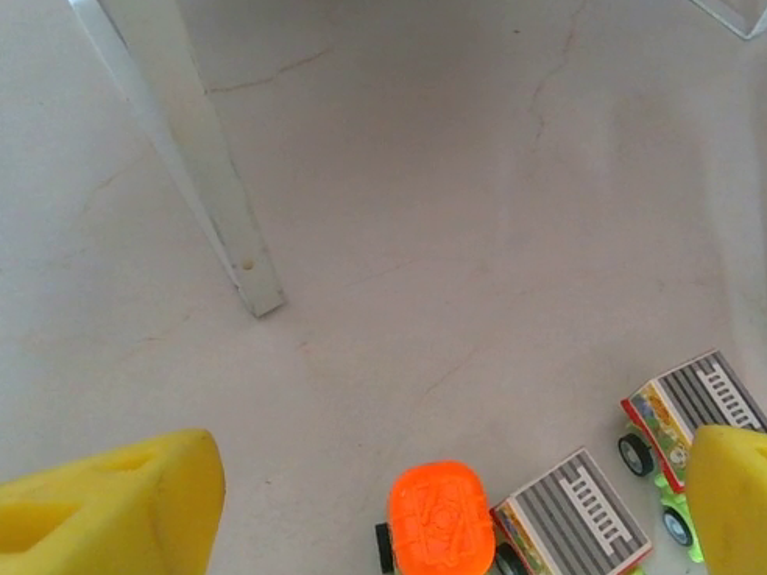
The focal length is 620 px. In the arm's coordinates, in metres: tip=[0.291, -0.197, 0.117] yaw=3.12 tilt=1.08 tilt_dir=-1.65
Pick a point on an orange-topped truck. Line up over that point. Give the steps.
Orange-topped truck: pixel (443, 529)
Going straight down, the gripper lands at: (426, 536)
Error right in the picture ≈ 0.005 m
Error up in the picture ≈ 0.002 m
Picture right, in the arm's axes = (cos(yaw), sin(yaw)) = (cos(3.12), sin(3.12)) = (-1.000, 0.022)
Picture up, in the arm's axes = (-sin(yaw), cos(yaw)) = (-0.022, -1.000)
Move = error right × picture right + error up × picture up = 0.005 × (-1.000, 0.022) + 0.002 × (-0.022, -1.000) = (-0.005, -0.002) m
New position = tip + move = (0.291, -0.197) + (-0.005, -0.002) = (0.286, -0.199) m
Length of the move = √((-0.005)² + (-0.002)²) = 0.005 m
Already lined up (within 0.02 m)? 0.005 < 0.02, so yes
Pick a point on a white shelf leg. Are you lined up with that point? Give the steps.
White shelf leg: pixel (162, 92)
Going straight down, the gripper lands at: (426, 536)
Error right in the picture ≈ -0.061 m
Error up in the picture ≈ 0.072 m
Picture right, in the arm's axes = (cos(yaw), sin(yaw)) = (cos(3.12), sin(3.12)) = (-1.000, 0.022)
Picture up, in the arm's axes = (-sin(yaw), cos(yaw)) = (-0.022, -1.000)
Move = error right × picture right + error up × picture up = -0.061 × (-1.000, 0.022) + 0.072 × (-0.022, -1.000) = (0.059, -0.073) m
New position = tip + move = (0.291, -0.197) + (0.059, -0.073) = (0.350, -0.270) m
Length of the move = √(0.059² + (-0.073)²) = 0.094 m
Lined up (within 0.02 m)? 0.094 ≥ 0.02, so no
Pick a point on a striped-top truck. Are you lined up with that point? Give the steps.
Striped-top truck: pixel (576, 529)
Going straight down, the gripper lands at: (426, 536)
Error right in the picture ≈ 0.037 m
Error up in the picture ≈ 0.002 m
Picture right, in the arm's axes = (cos(yaw), sin(yaw)) = (cos(3.12), sin(3.12)) = (-1.000, 0.022)
Picture up, in the arm's axes = (-sin(yaw), cos(yaw)) = (-0.022, -1.000)
Move = error right × picture right + error up × picture up = 0.037 × (-1.000, 0.022) + 0.002 × (-0.022, -1.000) = (-0.037, -0.001) m
New position = tip + move = (0.291, -0.197) + (-0.037, -0.001) = (0.254, -0.198) m
Length of the move = √((-0.037)² + (-0.001)²) = 0.037 m
Lined up (within 0.02 m)? 0.037 ≥ 0.02, so no
